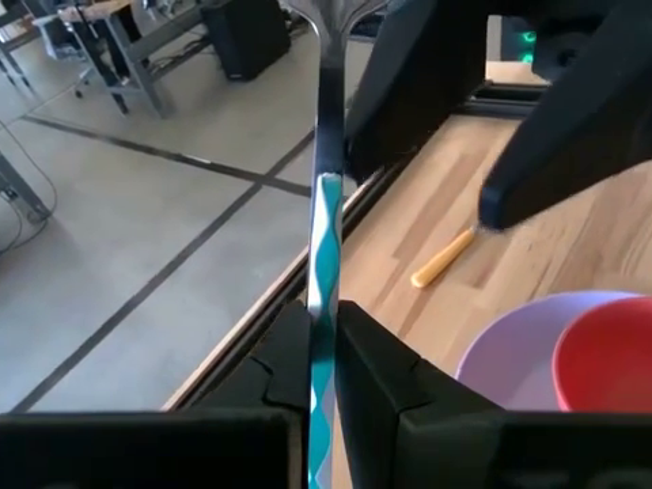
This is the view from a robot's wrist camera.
the spot at (594, 322) observed depth: 353 mm
the fork at (325, 216) observed depth: 97 mm
viewer distance to the yellow-handled spoon at (444, 256): 525 mm
distance between the yellow-handled spoon at (444, 256) and the fork at (325, 216): 450 mm
farther from lens, the spot at (462, 291) or the spot at (162, 232): the spot at (162, 232)
the spot at (351, 253) distance from lens: 572 mm
3D dist the spot at (351, 253) to the spot at (117, 242): 2062 mm
farther one between the spot at (539, 249) and the spot at (117, 242): the spot at (117, 242)
